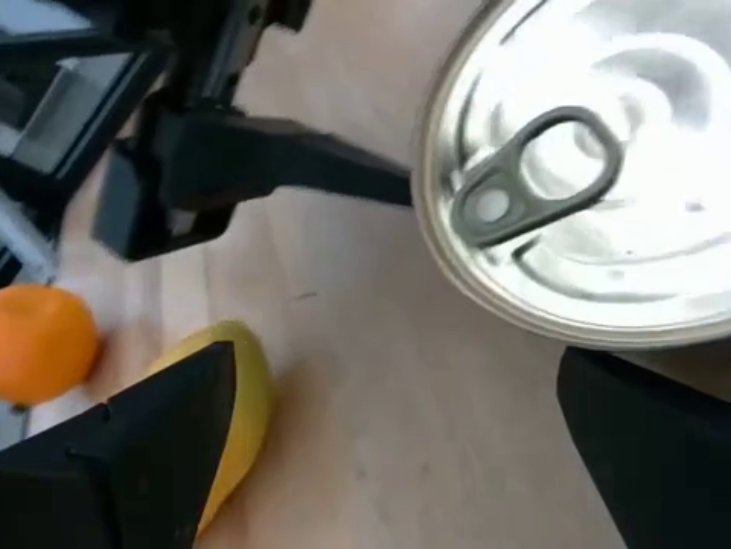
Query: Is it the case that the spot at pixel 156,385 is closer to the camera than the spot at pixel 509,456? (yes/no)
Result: yes
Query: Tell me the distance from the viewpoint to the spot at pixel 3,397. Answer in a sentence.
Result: The spot at pixel 3,397 sits about 283 mm away.
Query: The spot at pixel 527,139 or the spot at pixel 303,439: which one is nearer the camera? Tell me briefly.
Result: The spot at pixel 527,139, by the look of it.
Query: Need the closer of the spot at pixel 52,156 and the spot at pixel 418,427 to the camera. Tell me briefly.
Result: The spot at pixel 418,427.
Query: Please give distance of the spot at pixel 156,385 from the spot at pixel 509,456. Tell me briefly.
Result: ~91 mm
